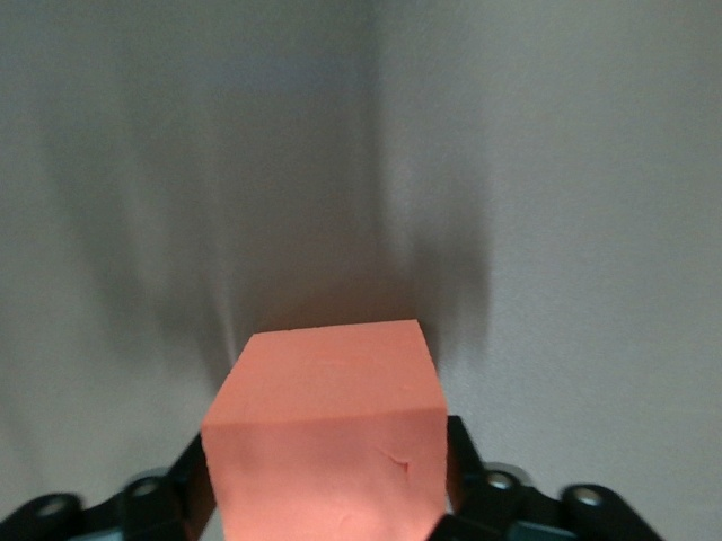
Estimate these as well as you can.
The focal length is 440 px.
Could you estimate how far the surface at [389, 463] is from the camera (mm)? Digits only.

120

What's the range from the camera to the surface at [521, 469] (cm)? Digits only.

19.2

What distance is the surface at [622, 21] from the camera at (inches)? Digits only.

5.9

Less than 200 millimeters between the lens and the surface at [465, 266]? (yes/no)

Yes.

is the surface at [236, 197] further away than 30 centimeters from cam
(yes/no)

No.

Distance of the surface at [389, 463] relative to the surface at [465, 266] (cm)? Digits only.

8.1

